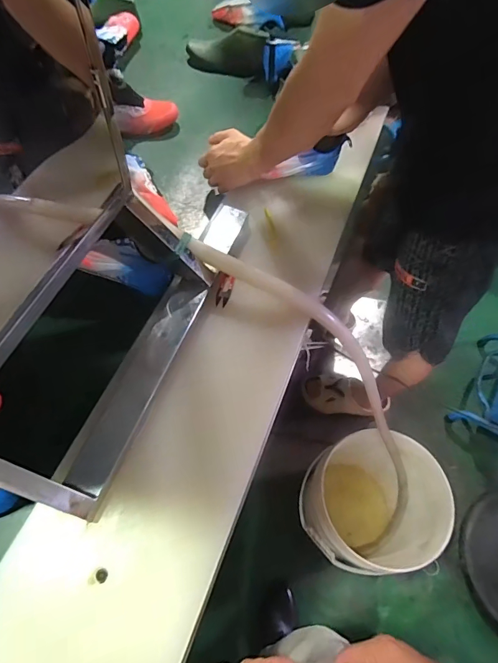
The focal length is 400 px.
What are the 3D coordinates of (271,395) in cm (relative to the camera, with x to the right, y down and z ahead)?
(3.4, 9.7, 61.3)

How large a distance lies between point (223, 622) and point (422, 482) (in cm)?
63.0

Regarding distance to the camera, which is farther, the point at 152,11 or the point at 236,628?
the point at 152,11

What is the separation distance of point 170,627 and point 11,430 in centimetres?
36.7

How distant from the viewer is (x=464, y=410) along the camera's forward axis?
139.5 centimetres

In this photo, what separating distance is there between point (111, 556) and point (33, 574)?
8.7 centimetres

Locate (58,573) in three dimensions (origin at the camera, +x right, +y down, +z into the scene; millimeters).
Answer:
(-224, 285, 476)

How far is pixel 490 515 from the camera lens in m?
1.246

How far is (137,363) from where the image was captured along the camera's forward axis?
0.599 m

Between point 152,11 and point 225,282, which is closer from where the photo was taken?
point 225,282

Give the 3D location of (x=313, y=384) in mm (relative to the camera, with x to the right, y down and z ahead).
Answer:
(223, 182, 1394)

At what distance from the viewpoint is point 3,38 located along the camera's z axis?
0.729 meters

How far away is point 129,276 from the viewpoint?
67.1 centimetres

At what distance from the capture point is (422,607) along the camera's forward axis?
1099 mm

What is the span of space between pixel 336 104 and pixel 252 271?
0.261 metres

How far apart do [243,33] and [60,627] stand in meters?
1.232

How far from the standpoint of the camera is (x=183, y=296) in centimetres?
63.1

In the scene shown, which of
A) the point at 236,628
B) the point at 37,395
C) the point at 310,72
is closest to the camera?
the point at 310,72

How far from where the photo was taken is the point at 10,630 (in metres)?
0.448

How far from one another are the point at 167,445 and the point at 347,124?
63.6 cm

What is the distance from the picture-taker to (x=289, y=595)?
1089mm

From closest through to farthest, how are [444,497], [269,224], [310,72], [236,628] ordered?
[310,72] → [269,224] → [444,497] → [236,628]

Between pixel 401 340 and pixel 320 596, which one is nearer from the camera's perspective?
pixel 401 340
